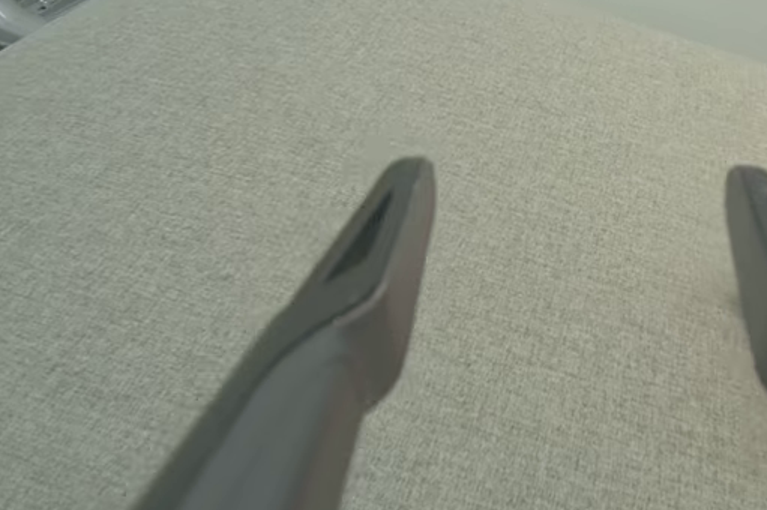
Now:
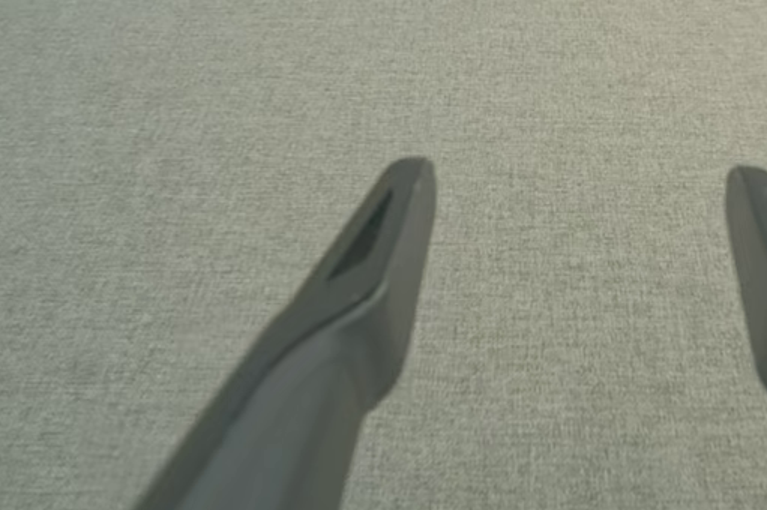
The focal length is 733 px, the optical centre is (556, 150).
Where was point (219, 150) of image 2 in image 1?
hidden
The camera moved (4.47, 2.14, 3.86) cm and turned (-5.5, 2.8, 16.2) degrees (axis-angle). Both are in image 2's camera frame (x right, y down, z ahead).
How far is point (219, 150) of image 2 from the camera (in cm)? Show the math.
Same point in image 1: hidden, so can't triangulate
Depth ≈ 23.9 cm
